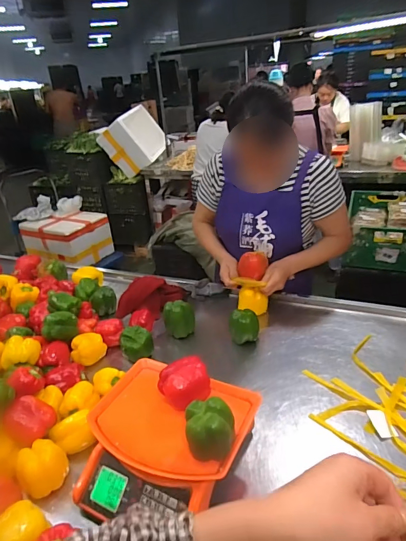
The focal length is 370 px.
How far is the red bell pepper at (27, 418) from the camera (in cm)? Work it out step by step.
Edges: (47, 403), (12, 439)
Actual size ≈ 10.1 cm
Size in the image = sqrt((47 - 12)^2 + (439 - 403)^2) = 50 px
Distance from the camera = focal length * actual size / size in the image = 370 * 10.1 / 50 = 74.7 cm
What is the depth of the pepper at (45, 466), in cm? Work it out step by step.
Edges: (42, 439), (41, 499)
Actual size ≈ 11.5 cm
Size in the image = sqrt((42 - 41)^2 + (499 - 439)^2) = 60 px
Distance from the camera = focal length * actual size / size in the image = 370 * 11.5 / 60 = 70.9 cm
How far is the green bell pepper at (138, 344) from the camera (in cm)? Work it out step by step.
Edges: (134, 326), (134, 363)
Actual size ≈ 10.3 cm
Size in the image = 363 - 326 = 37 px
Distance from the camera = focal length * actual size / size in the image = 370 * 10.3 / 37 = 103.0 cm
